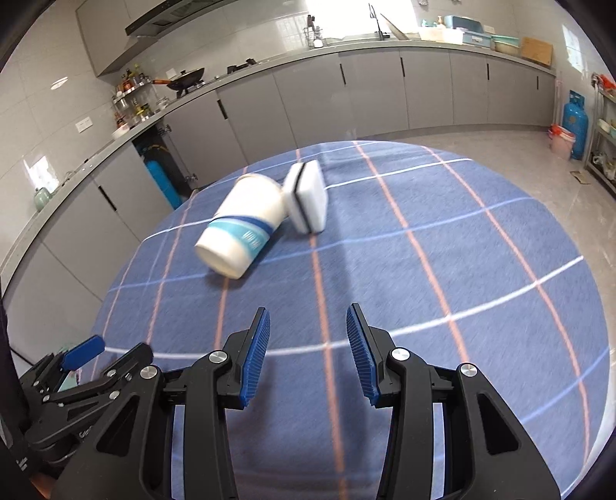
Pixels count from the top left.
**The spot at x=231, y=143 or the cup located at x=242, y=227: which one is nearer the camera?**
The cup located at x=242, y=227

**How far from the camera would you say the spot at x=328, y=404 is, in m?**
About 0.129 metres

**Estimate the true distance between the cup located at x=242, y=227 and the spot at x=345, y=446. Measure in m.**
About 0.184 metres

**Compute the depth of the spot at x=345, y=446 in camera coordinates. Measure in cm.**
About 10.6 centimetres

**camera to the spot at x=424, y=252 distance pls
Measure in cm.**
About 18.4 centimetres

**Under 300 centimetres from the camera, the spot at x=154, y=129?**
Yes

